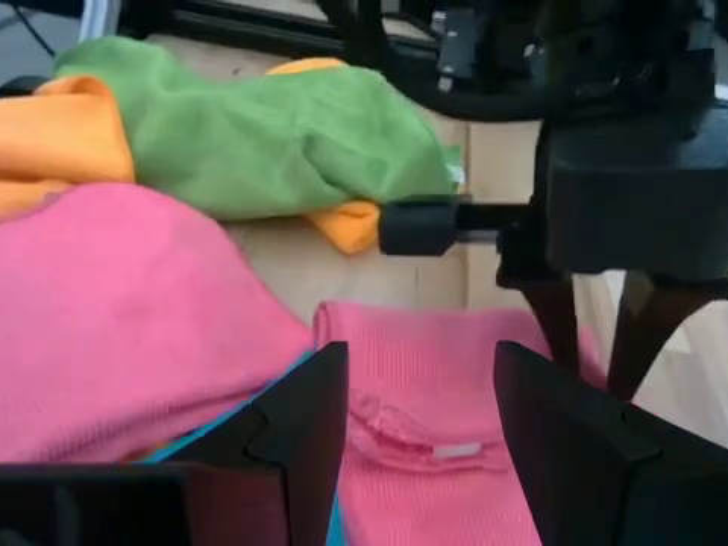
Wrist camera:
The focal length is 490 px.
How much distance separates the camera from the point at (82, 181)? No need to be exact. The camera is 27 centimeters from the point at (82, 181).
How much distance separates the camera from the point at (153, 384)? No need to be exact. The camera is 17 centimeters from the point at (153, 384).
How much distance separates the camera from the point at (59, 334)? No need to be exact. The camera is 18 centimeters from the point at (59, 334).
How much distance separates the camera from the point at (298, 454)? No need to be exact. The camera is 6 centimeters from the point at (298, 454).
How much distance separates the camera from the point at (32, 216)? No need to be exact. The camera is 24 centimeters from the point at (32, 216).
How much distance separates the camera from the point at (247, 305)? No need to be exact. The camera is 24 centimeters from the point at (247, 305).
